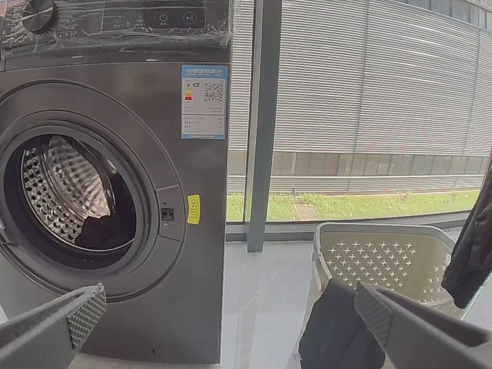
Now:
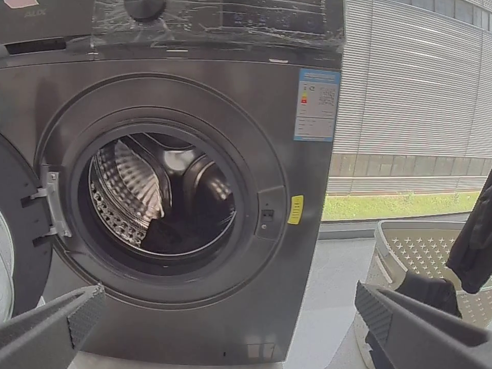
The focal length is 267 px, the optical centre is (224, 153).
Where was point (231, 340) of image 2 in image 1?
[152, 337]
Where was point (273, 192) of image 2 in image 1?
[169, 191]
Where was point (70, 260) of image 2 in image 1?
[6, 251]
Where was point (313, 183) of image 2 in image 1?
[212, 182]
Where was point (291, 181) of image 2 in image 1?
[185, 180]
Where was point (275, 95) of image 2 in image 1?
[159, 94]
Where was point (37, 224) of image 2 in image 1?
out of view
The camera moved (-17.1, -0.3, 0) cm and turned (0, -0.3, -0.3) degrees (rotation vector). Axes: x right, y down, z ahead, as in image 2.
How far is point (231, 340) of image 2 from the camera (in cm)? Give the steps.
In image 1: (152, 337)
Lens distortion: too large to triangulate
Depth ≈ 54.1 cm
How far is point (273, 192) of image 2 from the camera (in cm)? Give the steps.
In image 1: (169, 191)
Lens distortion: small
Without the rotation = (169, 191) rotated by (0, 0.3, 0.3) degrees = (170, 191)
Parallax in x = 170 − 273 = -103 px
Pixels from centre = 170 − 224 = -54 px
Depth = (focal length × move right − pixels from centre × move ahead) ÷ parallax = (267 × (-17.1) − (-54) × 0) ÷ (-103) = (-4565.7 − 0) ÷ (-103) = -4565.7 ÷ (-103) = 44.3 cm
